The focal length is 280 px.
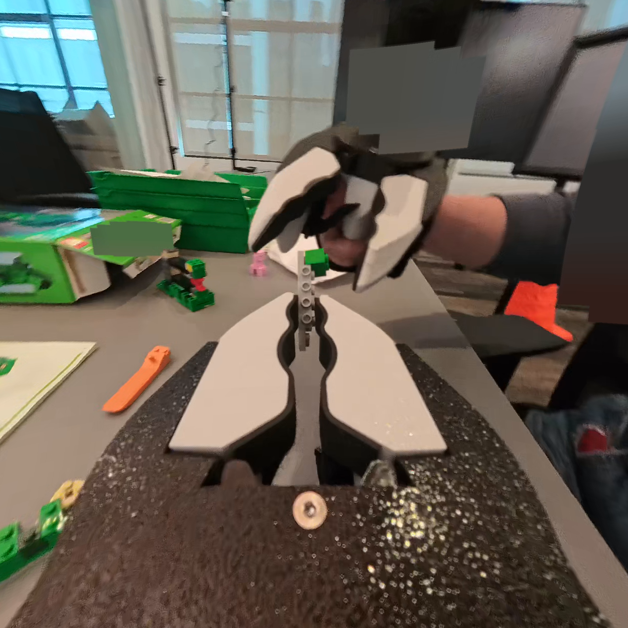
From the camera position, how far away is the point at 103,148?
336.7 centimetres

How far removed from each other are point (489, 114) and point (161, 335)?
9.887 feet

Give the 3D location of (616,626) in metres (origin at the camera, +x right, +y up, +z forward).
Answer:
(0.135, -0.140, 0.127)

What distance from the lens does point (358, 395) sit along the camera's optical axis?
0.077m

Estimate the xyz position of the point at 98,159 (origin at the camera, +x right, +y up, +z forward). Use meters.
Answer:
(-2.655, 1.888, 3.370)

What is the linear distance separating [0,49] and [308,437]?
5.855 metres

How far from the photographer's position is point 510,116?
2.295 meters

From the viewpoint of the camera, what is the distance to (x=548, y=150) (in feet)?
2.628

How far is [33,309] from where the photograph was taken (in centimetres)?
31.9

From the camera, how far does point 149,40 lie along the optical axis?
123.23 inches

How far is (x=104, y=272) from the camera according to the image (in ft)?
1.162

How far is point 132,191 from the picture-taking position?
1.626 feet

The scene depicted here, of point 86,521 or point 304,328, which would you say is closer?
point 86,521

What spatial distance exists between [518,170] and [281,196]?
1.008m

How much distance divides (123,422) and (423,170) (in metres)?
0.272

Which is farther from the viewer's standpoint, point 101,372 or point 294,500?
point 101,372

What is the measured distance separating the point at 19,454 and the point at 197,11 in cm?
481.0

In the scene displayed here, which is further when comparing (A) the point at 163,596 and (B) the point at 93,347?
(B) the point at 93,347

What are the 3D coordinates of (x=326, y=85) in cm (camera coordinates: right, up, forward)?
(14.6, 280.3, 348.3)

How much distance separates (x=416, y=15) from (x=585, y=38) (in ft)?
3.219

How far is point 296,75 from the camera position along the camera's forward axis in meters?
3.457

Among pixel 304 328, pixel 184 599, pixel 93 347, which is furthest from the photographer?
pixel 93 347

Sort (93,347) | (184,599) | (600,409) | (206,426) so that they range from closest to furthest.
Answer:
1. (184,599)
2. (206,426)
3. (93,347)
4. (600,409)
